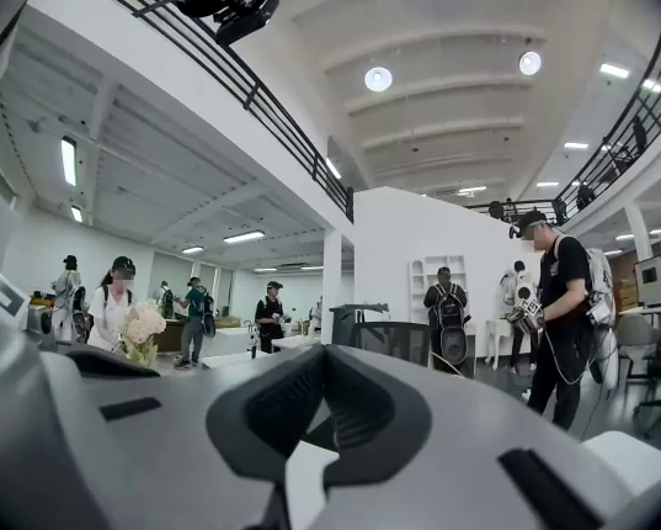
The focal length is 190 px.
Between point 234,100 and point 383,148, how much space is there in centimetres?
598.8

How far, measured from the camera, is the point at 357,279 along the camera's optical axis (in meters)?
4.024

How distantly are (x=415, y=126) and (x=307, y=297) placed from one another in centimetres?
725.2

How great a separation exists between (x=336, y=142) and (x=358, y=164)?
1.297 m

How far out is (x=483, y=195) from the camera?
6.925m

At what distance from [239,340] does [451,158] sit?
910.8 cm

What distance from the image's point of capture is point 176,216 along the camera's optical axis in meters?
3.230

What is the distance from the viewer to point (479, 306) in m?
2.845

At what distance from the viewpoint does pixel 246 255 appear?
6.150 metres

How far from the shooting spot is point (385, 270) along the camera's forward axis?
3.741 m

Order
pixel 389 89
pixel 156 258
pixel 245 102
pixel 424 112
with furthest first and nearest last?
1. pixel 156 258
2. pixel 424 112
3. pixel 389 89
4. pixel 245 102

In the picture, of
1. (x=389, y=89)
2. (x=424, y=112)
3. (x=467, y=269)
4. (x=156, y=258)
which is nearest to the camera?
(x=467, y=269)

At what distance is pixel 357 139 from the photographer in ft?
18.110

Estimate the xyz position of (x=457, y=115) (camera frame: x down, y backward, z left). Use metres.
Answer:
(-4.655, -4.180, -4.081)

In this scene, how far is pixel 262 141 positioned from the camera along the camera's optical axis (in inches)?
66.90

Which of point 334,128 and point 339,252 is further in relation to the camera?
point 334,128

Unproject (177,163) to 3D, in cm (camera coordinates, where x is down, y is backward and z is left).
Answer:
(-131.1, -179.4, 200.0)

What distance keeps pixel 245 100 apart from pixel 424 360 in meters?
3.061

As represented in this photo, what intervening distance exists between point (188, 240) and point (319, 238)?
161.57 inches

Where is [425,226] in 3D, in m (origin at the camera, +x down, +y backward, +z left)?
(-0.773, -3.513, -1.938)

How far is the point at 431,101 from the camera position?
3.940m

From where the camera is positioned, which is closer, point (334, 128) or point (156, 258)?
point (334, 128)

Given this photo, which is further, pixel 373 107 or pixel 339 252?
pixel 373 107
